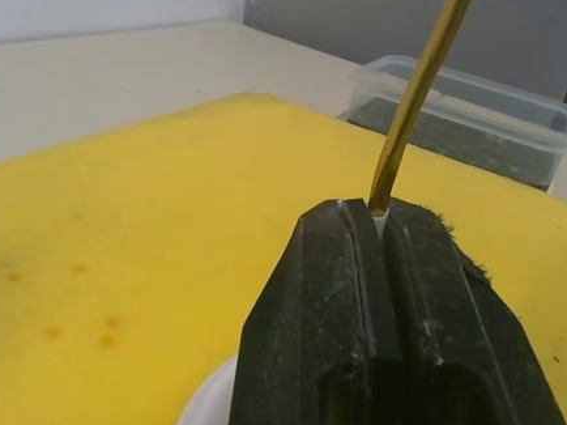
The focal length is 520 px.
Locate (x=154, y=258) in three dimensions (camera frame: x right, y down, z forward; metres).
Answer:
(-0.065, 0.023, 0.268)

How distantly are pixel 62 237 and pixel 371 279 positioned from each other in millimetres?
238

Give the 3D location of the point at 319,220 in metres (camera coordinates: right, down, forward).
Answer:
(0.006, 0.001, 0.079)

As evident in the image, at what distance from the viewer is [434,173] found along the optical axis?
0.41 m

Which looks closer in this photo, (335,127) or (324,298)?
(324,298)

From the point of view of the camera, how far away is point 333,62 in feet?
2.41

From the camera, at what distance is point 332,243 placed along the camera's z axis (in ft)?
0.24

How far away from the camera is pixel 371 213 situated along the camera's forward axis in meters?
0.08

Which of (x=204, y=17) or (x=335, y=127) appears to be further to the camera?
(x=204, y=17)

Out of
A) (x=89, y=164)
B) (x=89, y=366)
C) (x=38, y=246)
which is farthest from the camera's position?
(x=89, y=164)

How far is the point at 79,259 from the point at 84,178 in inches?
3.19

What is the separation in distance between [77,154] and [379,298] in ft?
1.05

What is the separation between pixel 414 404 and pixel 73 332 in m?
0.19

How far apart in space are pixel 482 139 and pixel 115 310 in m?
0.33

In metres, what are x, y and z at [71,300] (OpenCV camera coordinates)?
(-0.093, 0.038, 0.235)

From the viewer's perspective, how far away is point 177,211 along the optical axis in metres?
0.31

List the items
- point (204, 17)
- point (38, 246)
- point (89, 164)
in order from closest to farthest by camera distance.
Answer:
point (38, 246), point (89, 164), point (204, 17)

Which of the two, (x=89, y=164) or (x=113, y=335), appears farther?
(x=89, y=164)

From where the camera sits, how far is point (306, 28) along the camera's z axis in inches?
33.10

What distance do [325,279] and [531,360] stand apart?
2.7 cm

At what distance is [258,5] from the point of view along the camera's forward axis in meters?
0.88

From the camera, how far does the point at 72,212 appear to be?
29.0cm

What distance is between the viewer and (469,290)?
67 mm
